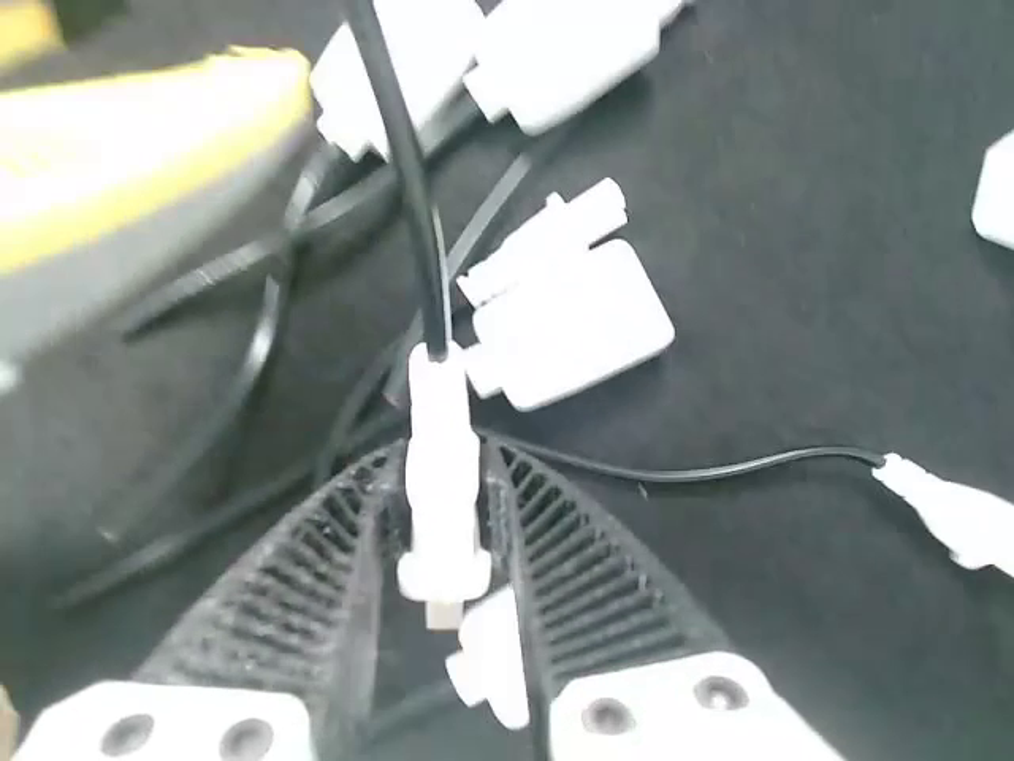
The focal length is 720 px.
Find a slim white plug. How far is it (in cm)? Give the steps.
Location: (439, 405)
Edges: (406, 474), (479, 474)
Apparent size = 479 - 406 = 73 px
True size: about 1.3 cm
Distance from the camera = focal length * true size / apparent size = 720 * 1.3 / 73 = 12.8 cm
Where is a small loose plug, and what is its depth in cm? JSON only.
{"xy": [951, 516], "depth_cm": 19.9}
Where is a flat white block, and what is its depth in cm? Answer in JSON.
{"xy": [564, 324], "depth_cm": 19.5}
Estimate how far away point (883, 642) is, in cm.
20.0
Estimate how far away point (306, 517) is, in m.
0.11
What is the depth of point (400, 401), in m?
0.20
